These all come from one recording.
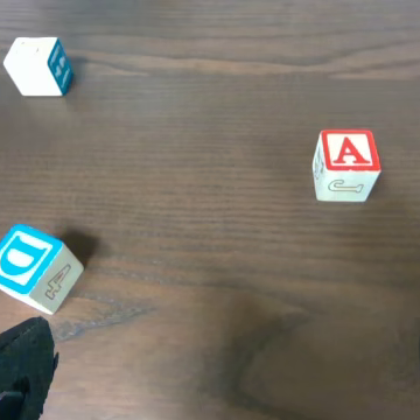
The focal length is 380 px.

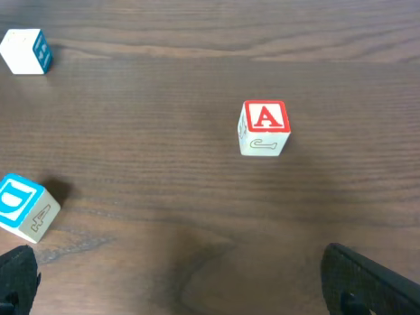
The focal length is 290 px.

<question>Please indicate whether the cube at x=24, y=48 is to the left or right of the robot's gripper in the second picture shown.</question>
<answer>left</answer>
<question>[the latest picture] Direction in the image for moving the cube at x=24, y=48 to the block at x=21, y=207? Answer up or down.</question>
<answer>down</answer>
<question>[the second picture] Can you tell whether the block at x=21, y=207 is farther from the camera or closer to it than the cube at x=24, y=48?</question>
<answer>closer</answer>
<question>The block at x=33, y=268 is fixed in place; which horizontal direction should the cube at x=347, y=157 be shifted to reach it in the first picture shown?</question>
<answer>left</answer>
